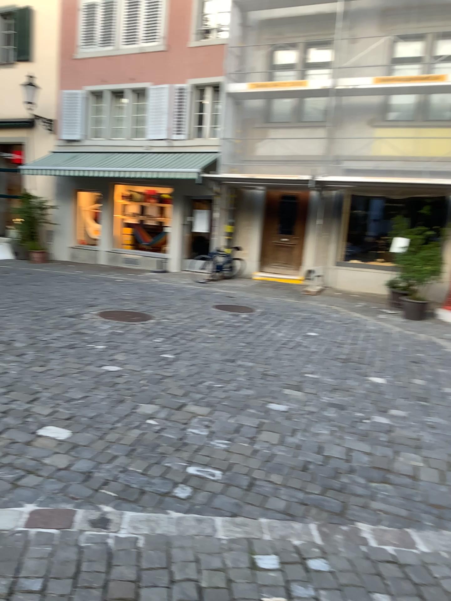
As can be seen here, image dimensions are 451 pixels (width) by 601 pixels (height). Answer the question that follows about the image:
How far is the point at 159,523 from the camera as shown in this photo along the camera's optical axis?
2244 mm

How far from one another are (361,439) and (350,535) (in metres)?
1.15

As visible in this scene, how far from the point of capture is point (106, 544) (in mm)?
2051

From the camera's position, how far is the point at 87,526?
7.12ft

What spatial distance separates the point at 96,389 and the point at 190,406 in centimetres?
75

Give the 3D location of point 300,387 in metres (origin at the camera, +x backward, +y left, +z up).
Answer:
(-4.41, -0.67, -0.83)

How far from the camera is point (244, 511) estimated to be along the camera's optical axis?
241 centimetres

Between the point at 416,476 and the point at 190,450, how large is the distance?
1342 mm

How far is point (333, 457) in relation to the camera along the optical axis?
10.1ft

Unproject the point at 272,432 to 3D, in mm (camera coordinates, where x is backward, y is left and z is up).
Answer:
(-3375, -324, -936)

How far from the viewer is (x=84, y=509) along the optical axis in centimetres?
230

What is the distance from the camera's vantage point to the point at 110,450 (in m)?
2.88

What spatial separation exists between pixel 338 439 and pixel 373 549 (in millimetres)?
1154

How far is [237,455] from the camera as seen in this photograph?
2.99m

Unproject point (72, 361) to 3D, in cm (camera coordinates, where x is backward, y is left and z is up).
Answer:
(-449, 137, -61)

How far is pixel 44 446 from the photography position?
2871 millimetres
